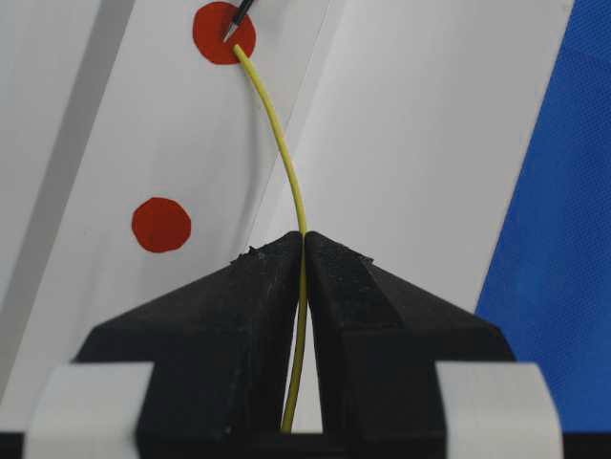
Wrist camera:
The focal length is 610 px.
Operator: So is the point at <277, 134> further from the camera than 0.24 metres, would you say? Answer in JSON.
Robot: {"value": false}
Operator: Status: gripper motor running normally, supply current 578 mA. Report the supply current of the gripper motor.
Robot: 578 mA
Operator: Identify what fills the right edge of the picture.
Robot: A blue textured surface
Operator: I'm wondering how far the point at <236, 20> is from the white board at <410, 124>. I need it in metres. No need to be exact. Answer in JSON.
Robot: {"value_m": 0.07}
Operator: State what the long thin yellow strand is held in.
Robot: The yellow strand is held in the gripper, between its two black fingers.
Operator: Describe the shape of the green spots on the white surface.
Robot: The spots are red rather than green, and they are roughly round.
